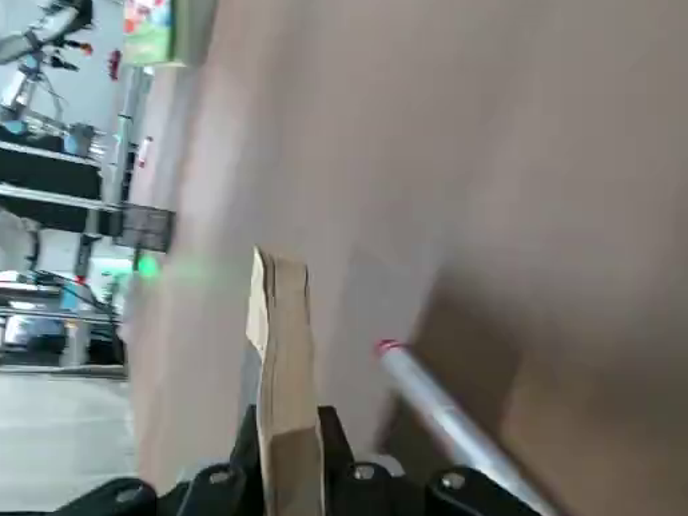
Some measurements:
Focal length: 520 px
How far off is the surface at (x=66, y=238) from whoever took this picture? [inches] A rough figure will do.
51 in
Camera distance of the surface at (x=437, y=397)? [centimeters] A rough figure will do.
22 cm
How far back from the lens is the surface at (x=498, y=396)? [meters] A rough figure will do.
0.20 m
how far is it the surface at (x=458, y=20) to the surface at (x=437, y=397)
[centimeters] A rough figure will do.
18 cm
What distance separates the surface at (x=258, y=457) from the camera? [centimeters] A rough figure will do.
12 cm
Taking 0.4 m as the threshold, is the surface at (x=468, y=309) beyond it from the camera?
no
